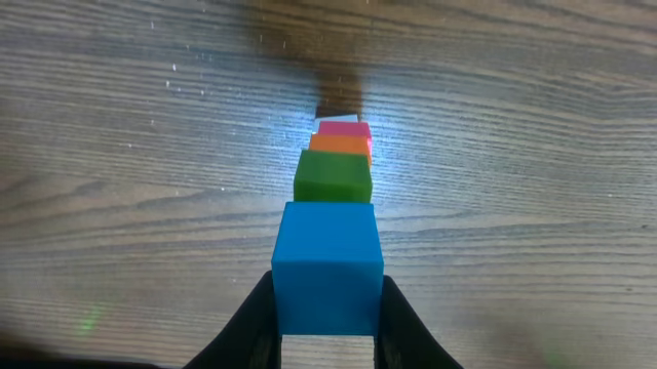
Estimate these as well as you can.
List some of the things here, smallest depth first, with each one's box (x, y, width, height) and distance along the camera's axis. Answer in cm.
- green block: [294, 150, 79, 53]; 11.4 cm
- orange block: [309, 134, 63, 32]; 14.3 cm
- pink block: [317, 121, 55, 33]; 17.0 cm

